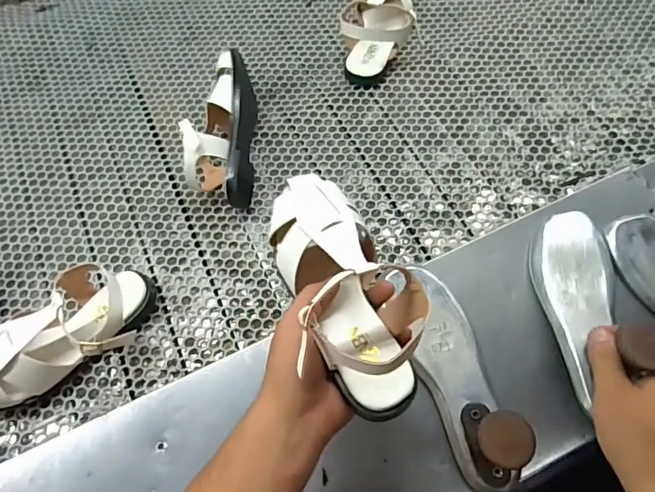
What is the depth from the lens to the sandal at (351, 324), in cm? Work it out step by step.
Opposite edges: (288, 179), (403, 411)
Physical size across the view: about 22.4 cm
Apparent size = sqrt((403 - 288)^2 + (411 - 179)^2) = 259 px
Focal length: about 470 px
Depth = focal length * physical size / apparent size = 470 * 22.4 / 259 = 40.6 cm
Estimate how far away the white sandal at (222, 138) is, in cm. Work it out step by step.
Opposite edges: (237, 49), (228, 203)
Physical size across the view: about 21.3 cm
Apparent size = sqrt((237 - 228)^2 + (203 - 49)^2) = 154 px
Depth = focal length * physical size / apparent size = 470 * 21.3 / 154 = 65.0 cm
